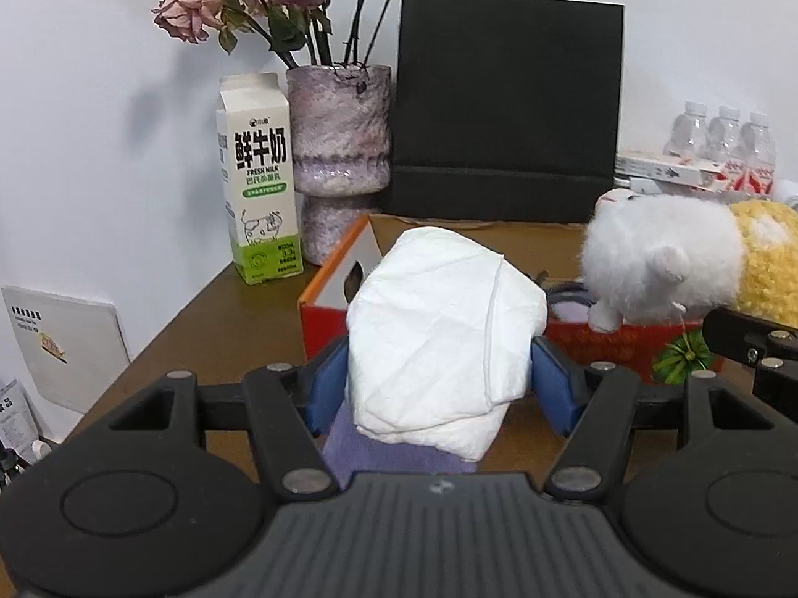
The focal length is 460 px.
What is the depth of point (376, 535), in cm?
4.8
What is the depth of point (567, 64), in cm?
47.2
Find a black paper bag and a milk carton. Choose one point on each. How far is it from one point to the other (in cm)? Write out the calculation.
Black paper bag: at (505, 115), depth ≈ 49.8 cm
Milk carton: at (254, 115), depth ≈ 45.4 cm
Offset across the image ≈ 27.0 cm
Depth offset = 49.8 − 45.4 = 4.4 cm
Distance = √(offset across the image² + depth offset²) = √(27.0² + 4.4²) = 27.4 cm
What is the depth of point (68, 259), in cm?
69.2
